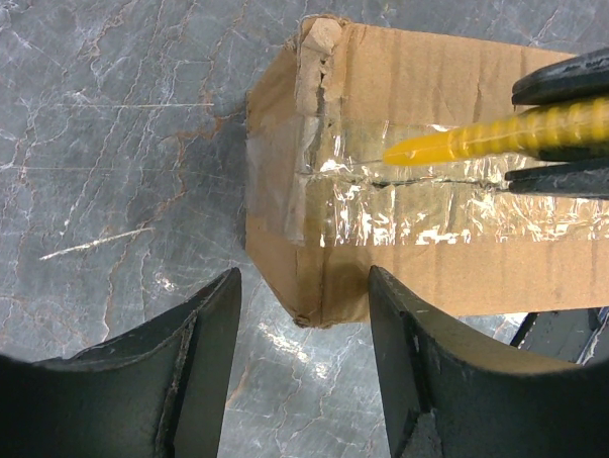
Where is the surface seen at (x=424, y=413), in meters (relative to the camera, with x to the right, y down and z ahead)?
(0.024, 0.036, 0.078)

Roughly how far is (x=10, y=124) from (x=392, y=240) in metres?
0.23

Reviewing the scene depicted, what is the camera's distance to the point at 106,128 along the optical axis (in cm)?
24.4

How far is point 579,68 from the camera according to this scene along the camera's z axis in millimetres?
75

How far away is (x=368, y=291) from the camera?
14.9cm

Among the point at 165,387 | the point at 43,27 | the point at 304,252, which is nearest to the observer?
the point at 165,387

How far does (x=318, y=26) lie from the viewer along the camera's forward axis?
129mm

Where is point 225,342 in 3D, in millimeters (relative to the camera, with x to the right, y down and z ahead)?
(-24, 35, 122)

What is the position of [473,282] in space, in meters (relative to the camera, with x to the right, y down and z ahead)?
(0.069, 0.022, 0.160)

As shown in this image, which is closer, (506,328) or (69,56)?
(69,56)

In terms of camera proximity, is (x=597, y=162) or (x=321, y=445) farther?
(x=321, y=445)

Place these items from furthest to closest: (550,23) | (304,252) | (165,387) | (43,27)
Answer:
(550,23)
(43,27)
(304,252)
(165,387)

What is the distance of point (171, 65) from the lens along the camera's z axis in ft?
0.82

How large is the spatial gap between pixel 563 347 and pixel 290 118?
1.120 ft

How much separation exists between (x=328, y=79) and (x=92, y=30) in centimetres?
18.5

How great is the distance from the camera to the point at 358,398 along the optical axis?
0.30m

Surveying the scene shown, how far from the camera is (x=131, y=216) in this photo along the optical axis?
252 millimetres

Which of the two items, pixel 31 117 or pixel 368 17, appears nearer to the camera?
pixel 31 117

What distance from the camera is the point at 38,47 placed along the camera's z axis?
0.23 metres

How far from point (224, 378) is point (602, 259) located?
173mm

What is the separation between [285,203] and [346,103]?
0.142 feet

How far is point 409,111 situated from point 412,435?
106 mm

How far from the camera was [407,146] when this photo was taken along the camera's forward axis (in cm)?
10.8
